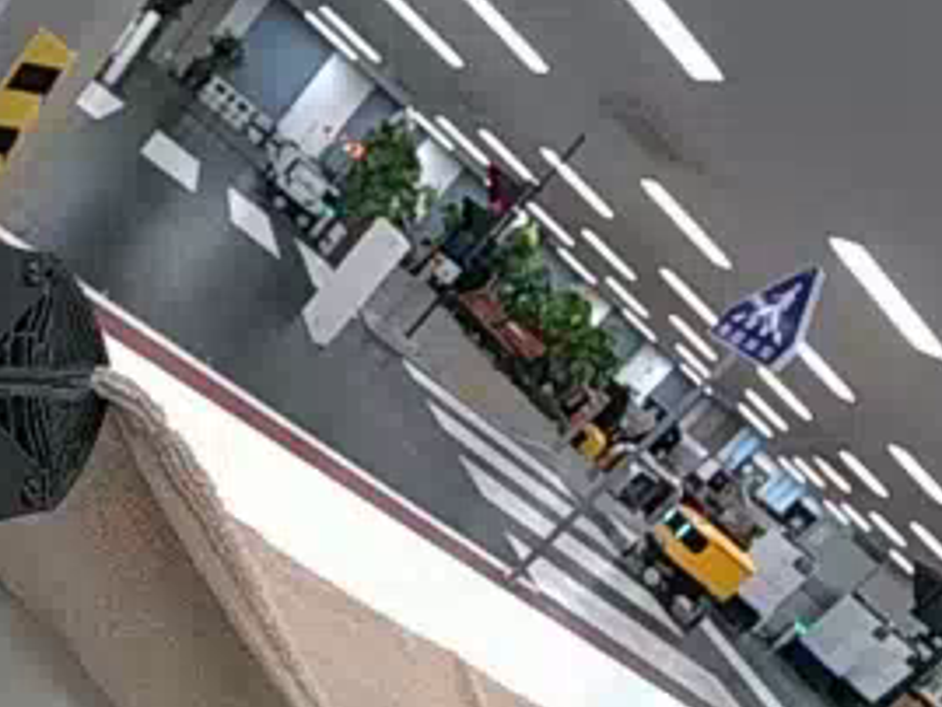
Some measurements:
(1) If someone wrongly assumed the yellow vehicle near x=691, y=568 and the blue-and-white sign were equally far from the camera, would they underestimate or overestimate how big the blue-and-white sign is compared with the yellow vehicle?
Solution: overestimate
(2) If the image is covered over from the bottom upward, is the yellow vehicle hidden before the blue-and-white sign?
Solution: yes
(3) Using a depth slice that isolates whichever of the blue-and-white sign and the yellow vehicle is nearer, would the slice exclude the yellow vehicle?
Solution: yes
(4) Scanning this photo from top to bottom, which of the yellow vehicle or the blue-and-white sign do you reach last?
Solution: the yellow vehicle
